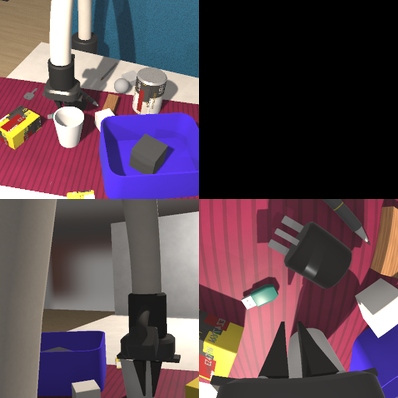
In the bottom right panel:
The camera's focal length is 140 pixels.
[INFO] jaw tips to the marker forward along the gripper's axis: 0.02 metres
[INFO] gripper aim correction toward the plug at (260, 296): 0.03 metres to the left, then 0.01 metres up
[INFO] hand-cam up/down offset from the gripper's centerline to the marker: 0.09 metres up
[INFO] lateral correction for the marker: Right
[INFO] sensor-to-plug at (260, 296) distance: 0.13 metres
